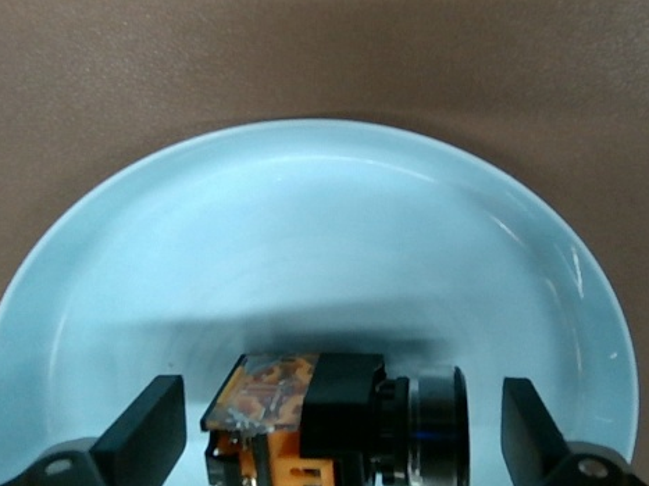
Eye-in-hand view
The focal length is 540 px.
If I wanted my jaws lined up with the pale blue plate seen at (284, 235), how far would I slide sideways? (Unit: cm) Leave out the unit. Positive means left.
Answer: 1.5
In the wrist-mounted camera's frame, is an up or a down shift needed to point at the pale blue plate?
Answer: up
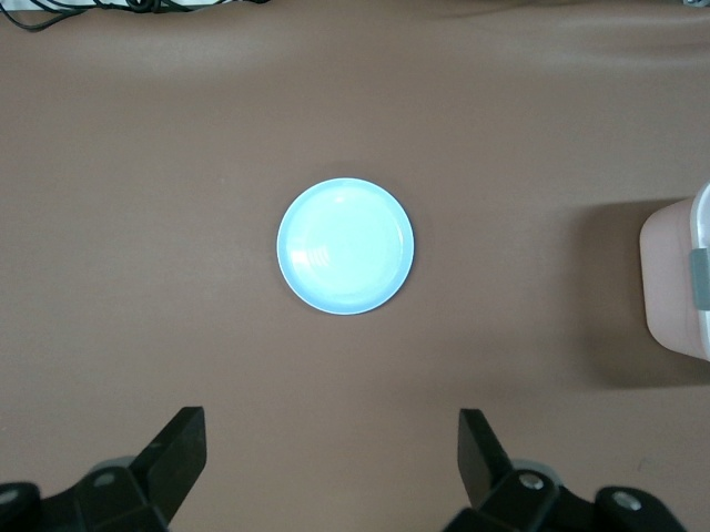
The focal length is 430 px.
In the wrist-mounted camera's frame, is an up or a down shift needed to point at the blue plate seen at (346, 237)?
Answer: up
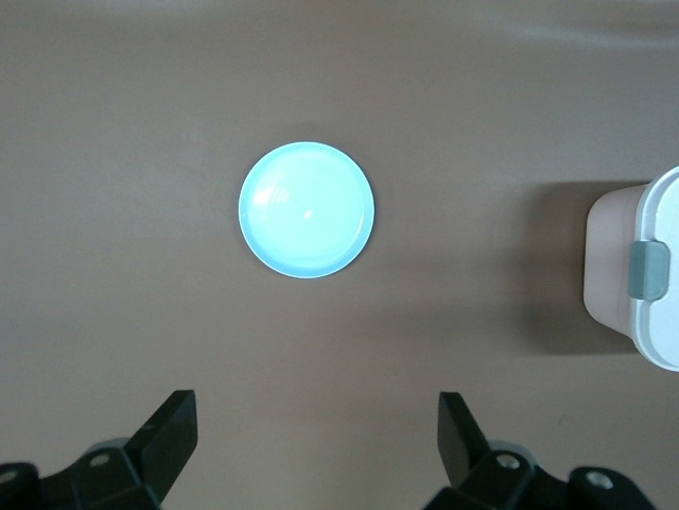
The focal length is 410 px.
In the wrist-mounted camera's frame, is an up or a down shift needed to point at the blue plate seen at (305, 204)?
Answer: up
